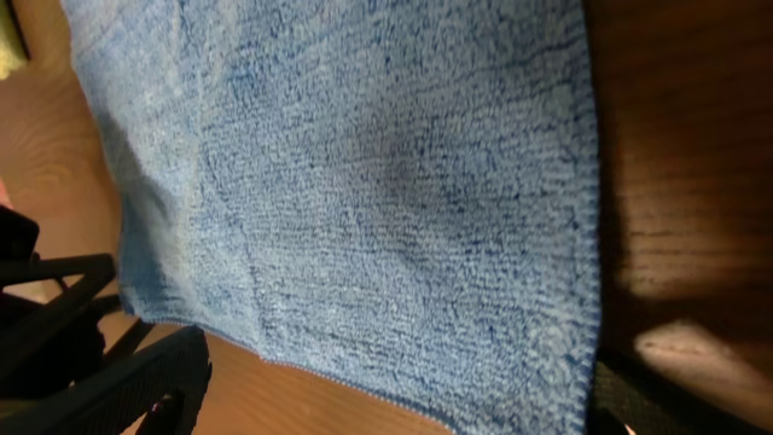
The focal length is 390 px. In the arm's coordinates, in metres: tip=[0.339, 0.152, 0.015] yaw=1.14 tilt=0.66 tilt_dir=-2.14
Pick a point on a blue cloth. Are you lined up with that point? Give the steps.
Blue cloth: pixel (350, 138)
Spot straight below the gripper: (437, 312)
Error right in the image ≈ -0.035 m
Error up in the image ≈ 0.047 m
Image right, in the arm's axes = (cos(yaw), sin(yaw)) = (cos(1.14), sin(1.14)) = (0.418, 0.909)
Image up, in the arm's axes = (-sin(yaw), cos(yaw)) = (-0.909, 0.418)
Move = error right × image right + error up × image up = -0.035 × (0.418, 0.909) + 0.047 × (-0.909, 0.418) = (-0.057, -0.012) m
New position = tip + move = (0.339, 0.152) + (-0.057, -0.012) = (0.282, 0.140) m
Length of the move = √((-0.057)² + (-0.012)²) = 0.058 m
Lined up (within 0.02 m)? 0.058 ≥ 0.02, so no
